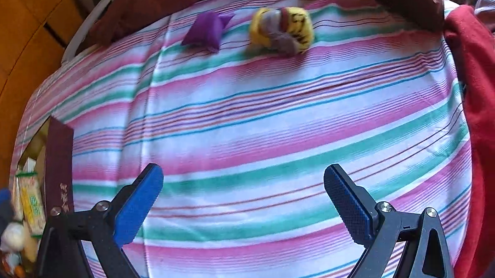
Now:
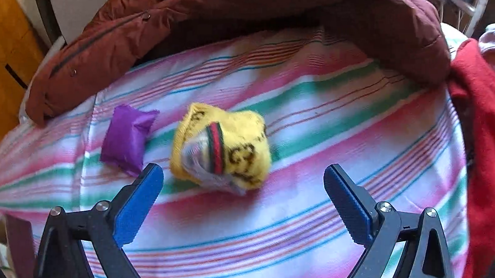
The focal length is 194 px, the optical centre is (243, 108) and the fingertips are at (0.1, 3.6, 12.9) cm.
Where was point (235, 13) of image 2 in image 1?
out of view
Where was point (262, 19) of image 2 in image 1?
out of view
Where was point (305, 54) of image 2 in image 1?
out of view
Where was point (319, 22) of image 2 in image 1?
out of view
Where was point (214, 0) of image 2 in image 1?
out of view
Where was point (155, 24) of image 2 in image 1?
out of view
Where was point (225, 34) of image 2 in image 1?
out of view
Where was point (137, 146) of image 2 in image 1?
[218, 32]
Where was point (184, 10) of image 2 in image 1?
out of view
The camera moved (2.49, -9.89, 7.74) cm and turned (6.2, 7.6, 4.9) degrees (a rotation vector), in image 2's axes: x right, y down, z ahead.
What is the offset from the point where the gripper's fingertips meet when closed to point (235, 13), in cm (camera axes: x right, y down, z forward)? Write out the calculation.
Match in image 1: out of view, so can't triangulate
Depth by eye: about 19.0 cm
Right of the camera: about -0.9 cm
Down from the camera: about -10.2 cm
Offset = (right, down, depth) - fingertips = (-0.9, -10.2, 19.0) - (0.1, 3.6, 12.9) = (-1.0, -13.8, 6.1) cm
Between the fingers? no
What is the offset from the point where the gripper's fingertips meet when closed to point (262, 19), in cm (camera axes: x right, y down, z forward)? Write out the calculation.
Match in image 1: out of view, so can't triangulate
Depth by eye: about 20.4 cm
Right of the camera: about 2.1 cm
Down from the camera: about -10.1 cm
Offset = (right, down, depth) - fingertips = (2.1, -10.1, 20.4) - (0.1, 3.6, 12.9) = (2.0, -13.7, 7.5) cm
Between the fingers? no
